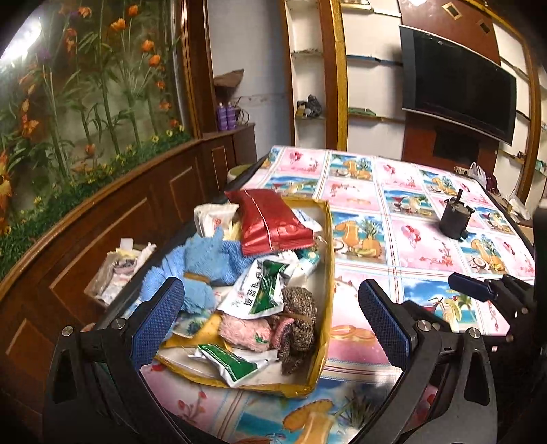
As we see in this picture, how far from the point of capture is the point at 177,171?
1.143 m

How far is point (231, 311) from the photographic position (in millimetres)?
182

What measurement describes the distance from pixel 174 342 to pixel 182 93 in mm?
1419

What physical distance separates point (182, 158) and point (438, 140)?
191.4 centimetres

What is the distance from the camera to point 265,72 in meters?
1.415

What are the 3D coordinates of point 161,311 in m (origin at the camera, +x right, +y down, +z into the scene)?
(-0.050, 0.040, 0.081)

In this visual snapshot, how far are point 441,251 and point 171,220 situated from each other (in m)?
1.239

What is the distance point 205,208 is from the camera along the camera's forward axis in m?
0.293

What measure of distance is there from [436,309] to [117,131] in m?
1.262

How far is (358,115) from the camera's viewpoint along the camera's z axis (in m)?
1.355

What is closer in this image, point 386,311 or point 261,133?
point 386,311

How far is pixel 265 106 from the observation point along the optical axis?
5.211 ft

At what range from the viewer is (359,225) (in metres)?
0.352

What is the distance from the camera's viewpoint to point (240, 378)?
5.06 inches

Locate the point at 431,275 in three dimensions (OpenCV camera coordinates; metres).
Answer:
(0.233, 0.076, 0.235)

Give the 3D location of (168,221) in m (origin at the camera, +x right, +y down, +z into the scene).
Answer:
(-0.595, -0.012, 1.124)

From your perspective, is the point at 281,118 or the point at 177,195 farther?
the point at 281,118

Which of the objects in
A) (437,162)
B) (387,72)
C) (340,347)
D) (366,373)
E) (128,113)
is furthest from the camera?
(437,162)

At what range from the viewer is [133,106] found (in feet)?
2.686

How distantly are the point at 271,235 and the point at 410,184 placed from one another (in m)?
0.466

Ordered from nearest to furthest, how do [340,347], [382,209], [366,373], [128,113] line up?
[366,373], [340,347], [382,209], [128,113]

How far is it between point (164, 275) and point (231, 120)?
1492mm

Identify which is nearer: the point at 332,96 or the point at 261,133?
the point at 332,96
